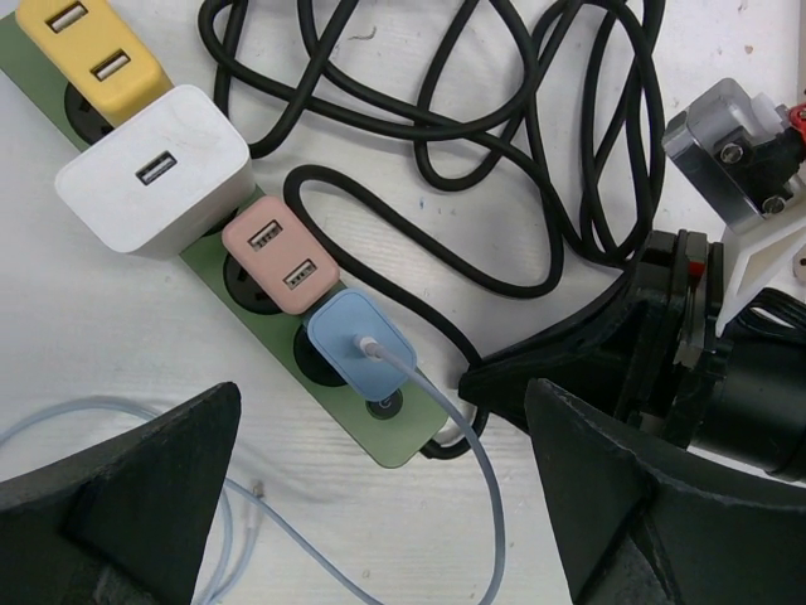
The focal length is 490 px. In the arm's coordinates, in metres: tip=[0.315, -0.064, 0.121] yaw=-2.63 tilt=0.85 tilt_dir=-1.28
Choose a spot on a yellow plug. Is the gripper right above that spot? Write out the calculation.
Yellow plug: at (82, 37)
Spot straight below the gripper: (363, 369)
Error right in the image ≈ -0.091 m
Error up in the image ≈ 0.110 m
Image right, in the arm's axes = (cos(yaw), sin(yaw)) = (cos(-2.63), sin(-2.63)) = (-0.872, -0.490)
Image up, in the arm's axes = (-sin(yaw), cos(yaw)) = (0.490, -0.872)
Move = error right · image right + error up · image up = -0.091 · (-0.872, -0.490) + 0.110 · (0.490, -0.872) = (0.133, -0.051) m
New position = tip + move = (0.315, -0.064) + (0.133, -0.051) = (0.448, -0.115) m
Distance to move = √(0.133² + (-0.051)²) = 0.142 m
Lined up (within 0.02 m)? 0.142 ≥ 0.02, so no
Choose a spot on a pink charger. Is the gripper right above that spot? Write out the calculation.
Pink charger: at (267, 238)
Spot straight below the gripper: (363, 369)
Error right in the image ≈ -0.034 m
Error up in the image ≈ 0.048 m
Image right, in the arm's axes = (cos(yaw), sin(yaw)) = (cos(-2.63), sin(-2.63)) = (-0.872, -0.490)
Image up, in the arm's axes = (-sin(yaw), cos(yaw)) = (0.490, -0.872)
Move = error right · image right + error up · image up = -0.034 · (-0.872, -0.490) + 0.048 · (0.490, -0.872) = (0.053, -0.025) m
New position = tip + move = (0.315, -0.064) + (0.053, -0.025) = (0.368, -0.089) m
Distance to move = √(0.053² + (-0.025)²) = 0.059 m
Lined up (within 0.02 m)? 0.059 ≥ 0.02, so no
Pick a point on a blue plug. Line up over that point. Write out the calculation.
Blue plug: at (350, 315)
Spot straight below the gripper: (363, 369)
Error right in the image ≈ -0.005 m
Error up in the image ≈ 0.020 m
Image right, in the arm's axes = (cos(yaw), sin(yaw)) = (cos(-2.63), sin(-2.63)) = (-0.872, -0.490)
Image up, in the arm's axes = (-sin(yaw), cos(yaw)) = (0.490, -0.872)
Move = error right · image right + error up · image up = -0.005 · (-0.872, -0.490) + 0.020 · (0.490, -0.872) = (0.014, -0.015) m
New position = tip + move = (0.315, -0.064) + (0.014, -0.015) = (0.329, -0.079) m
Distance to move = √(0.014² + (-0.015)²) = 0.021 m
Lined up to begin with (within 0.02 m)? 0.021 ≥ 0.02, so no
